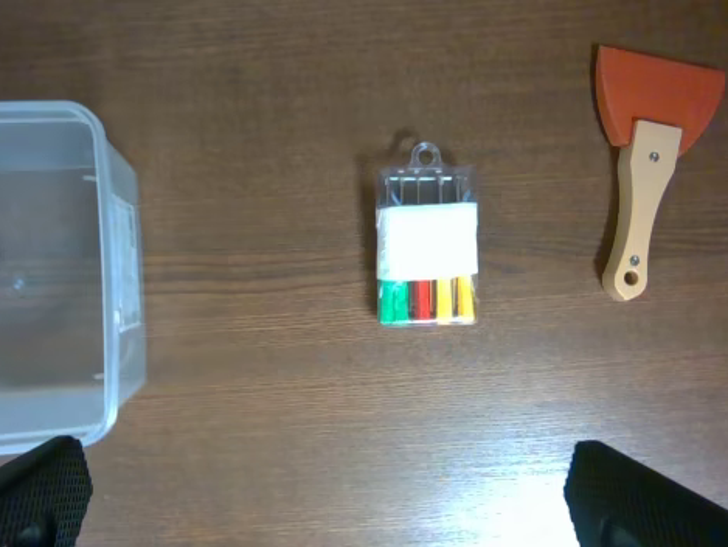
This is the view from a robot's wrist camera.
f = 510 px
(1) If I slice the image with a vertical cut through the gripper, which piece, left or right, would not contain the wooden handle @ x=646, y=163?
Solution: left
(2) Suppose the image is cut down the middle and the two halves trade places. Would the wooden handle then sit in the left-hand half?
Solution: yes
